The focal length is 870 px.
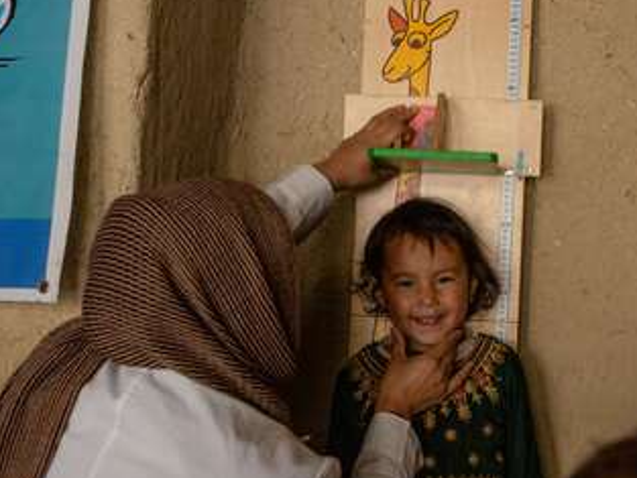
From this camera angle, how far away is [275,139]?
81.9 inches

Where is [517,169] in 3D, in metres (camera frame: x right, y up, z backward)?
(0.44, 0.15, -1.87)

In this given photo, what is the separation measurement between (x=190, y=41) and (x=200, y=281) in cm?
84

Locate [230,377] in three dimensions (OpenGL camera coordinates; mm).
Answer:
(-122, -196, -1253)

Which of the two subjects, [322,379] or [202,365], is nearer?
[202,365]

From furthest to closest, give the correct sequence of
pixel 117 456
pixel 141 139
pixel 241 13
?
1. pixel 241 13
2. pixel 141 139
3. pixel 117 456

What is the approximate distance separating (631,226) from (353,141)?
66 centimetres

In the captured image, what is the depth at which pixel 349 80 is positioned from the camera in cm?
205

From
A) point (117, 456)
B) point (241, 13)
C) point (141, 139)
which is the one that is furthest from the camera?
point (241, 13)

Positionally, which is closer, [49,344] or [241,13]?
[49,344]

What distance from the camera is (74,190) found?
173 cm

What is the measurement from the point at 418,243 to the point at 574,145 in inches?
18.5

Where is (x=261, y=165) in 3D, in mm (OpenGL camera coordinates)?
(-131, 173, -2081)

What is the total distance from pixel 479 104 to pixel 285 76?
48 cm

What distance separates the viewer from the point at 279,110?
2081 millimetres

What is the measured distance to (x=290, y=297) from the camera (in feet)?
4.51

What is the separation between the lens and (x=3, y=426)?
4.41 feet

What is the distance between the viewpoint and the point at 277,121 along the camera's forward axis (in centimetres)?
208

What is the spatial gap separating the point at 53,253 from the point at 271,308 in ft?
1.98

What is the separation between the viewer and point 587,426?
1897 millimetres

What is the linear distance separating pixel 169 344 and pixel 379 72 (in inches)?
37.4

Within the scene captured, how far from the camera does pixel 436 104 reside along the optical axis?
1876 millimetres

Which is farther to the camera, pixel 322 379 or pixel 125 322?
pixel 322 379
